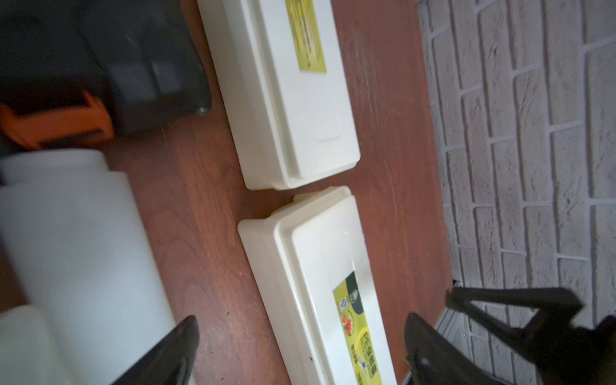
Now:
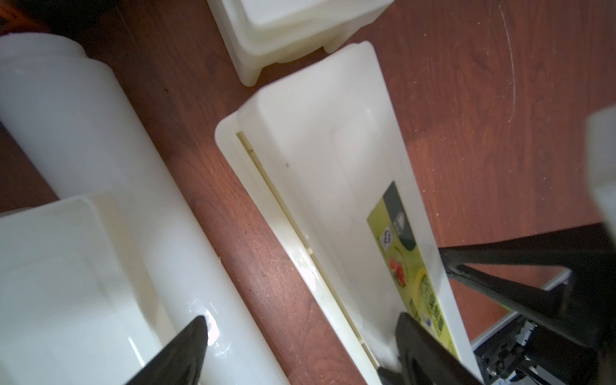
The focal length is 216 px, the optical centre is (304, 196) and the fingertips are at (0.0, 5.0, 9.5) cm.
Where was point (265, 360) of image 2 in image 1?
out of view
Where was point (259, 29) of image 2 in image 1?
[302, 179]
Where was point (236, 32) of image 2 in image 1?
[283, 175]
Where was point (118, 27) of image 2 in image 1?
[157, 134]
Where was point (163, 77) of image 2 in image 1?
[184, 175]
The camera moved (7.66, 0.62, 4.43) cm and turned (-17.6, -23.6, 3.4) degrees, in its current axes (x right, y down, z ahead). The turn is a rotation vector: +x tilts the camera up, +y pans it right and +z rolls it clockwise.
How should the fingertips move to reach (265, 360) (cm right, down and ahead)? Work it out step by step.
Same point in image 1: out of view, so can't triangulate
Depth by eye ~ 20.6 cm
Right of the camera ~ -3.7 cm
Down from the camera ~ 14.7 cm
Offset = (right, down, depth) - fingertips = (-3.7, 14.7, 20.6) - (0.0, 5.0, 9.5) = (-3.7, 9.7, 11.1) cm
Would the fingertips close on that exact spot? no
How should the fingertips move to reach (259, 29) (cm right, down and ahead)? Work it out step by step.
Same point in image 1: (302, 179)
Lens distortion: small
Corrected for the turn = (302, 179) rotated by (17.6, 23.6, -3.4) degrees = (397, 100)
Shift in x = 397 - 259 = 138 px
Pixels from centre = 397 - 304 = 93 px
Depth = (focal length * move right - pixels from centre * move ahead) / shift = (216 * 7.66 - 93 * 4.43) / 138 = (1654.56 - 411.99) / 138 = 1242.57 / 138 = 9.0 cm
Right of the camera ~ -1.9 cm
Down from the camera ~ -6.5 cm
Offset = (right, down, depth) - fingertips = (-1.9, -6.5, 9.0) - (0.0, 5.0, 9.5) = (-1.9, -11.5, -0.5) cm
Would the fingertips close on that exact spot? no
